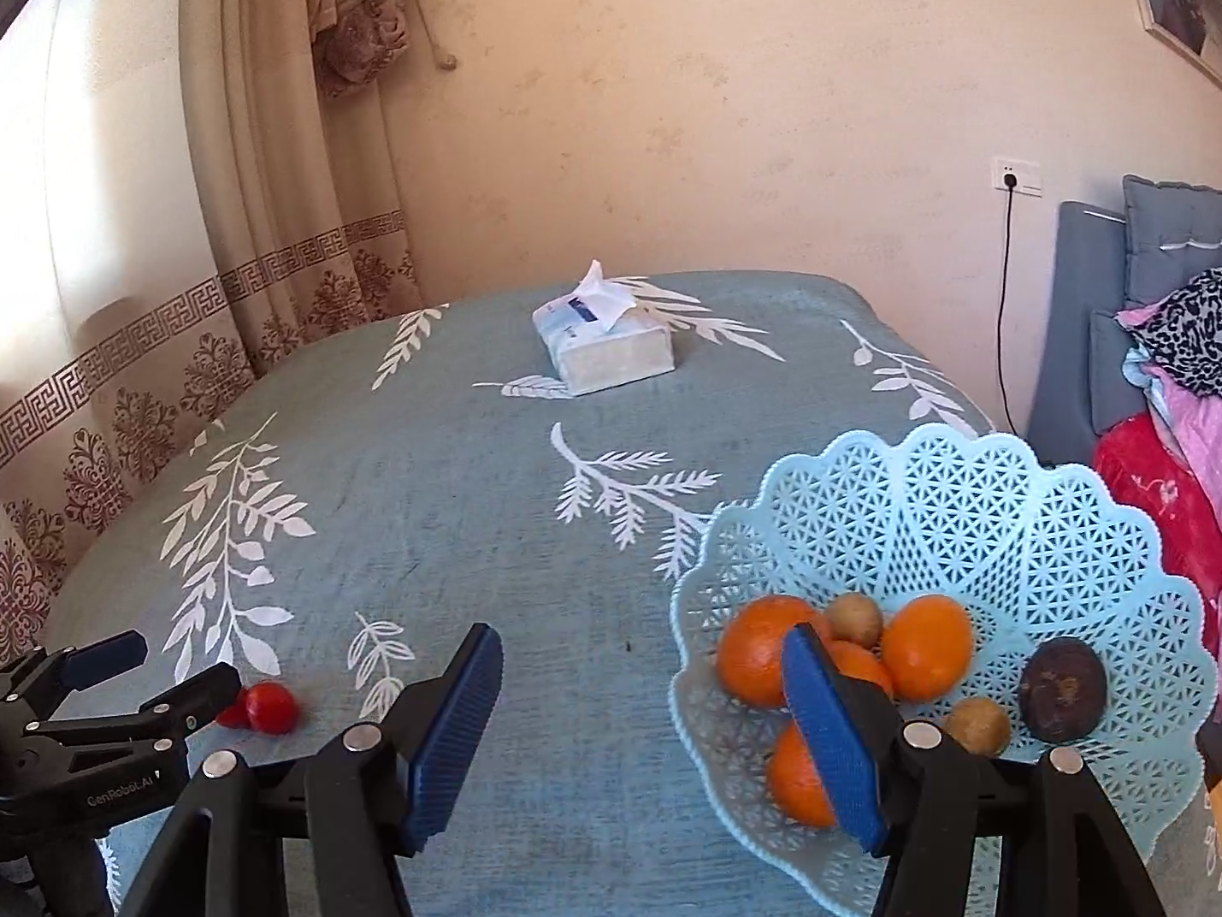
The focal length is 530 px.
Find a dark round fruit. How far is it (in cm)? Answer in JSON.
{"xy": [1063, 689], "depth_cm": 13.8}
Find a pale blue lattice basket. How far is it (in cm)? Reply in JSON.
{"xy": [1035, 547], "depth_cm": 19.4}
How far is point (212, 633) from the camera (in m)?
0.245
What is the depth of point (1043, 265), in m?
1.016
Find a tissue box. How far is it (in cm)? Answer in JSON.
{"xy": [593, 354], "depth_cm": 39.6}
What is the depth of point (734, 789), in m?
0.130
